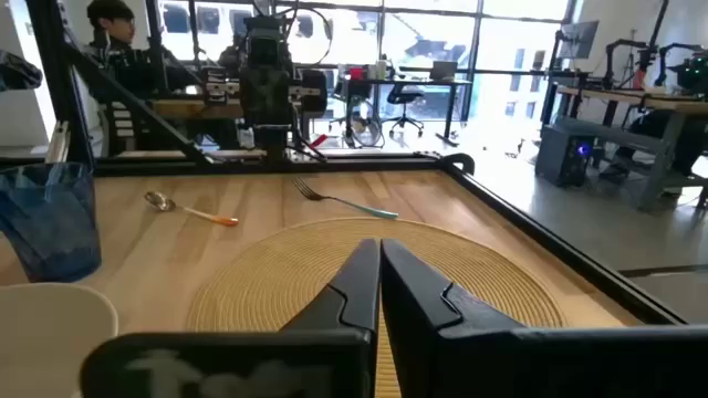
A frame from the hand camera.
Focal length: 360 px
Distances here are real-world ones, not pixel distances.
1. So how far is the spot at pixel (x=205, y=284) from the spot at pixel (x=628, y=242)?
2.71 m.
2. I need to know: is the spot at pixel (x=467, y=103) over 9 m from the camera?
No.
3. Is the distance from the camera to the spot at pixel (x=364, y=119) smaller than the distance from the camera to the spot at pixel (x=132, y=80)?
No.
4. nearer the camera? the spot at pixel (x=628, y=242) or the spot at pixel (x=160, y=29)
The spot at pixel (x=160, y=29).
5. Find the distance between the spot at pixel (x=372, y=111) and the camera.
4.27 m.
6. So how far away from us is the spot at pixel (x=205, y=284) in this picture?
0.38 m.
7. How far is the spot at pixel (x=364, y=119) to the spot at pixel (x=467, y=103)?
1.39 m.
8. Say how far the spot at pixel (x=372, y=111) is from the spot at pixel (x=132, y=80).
2.94 m.
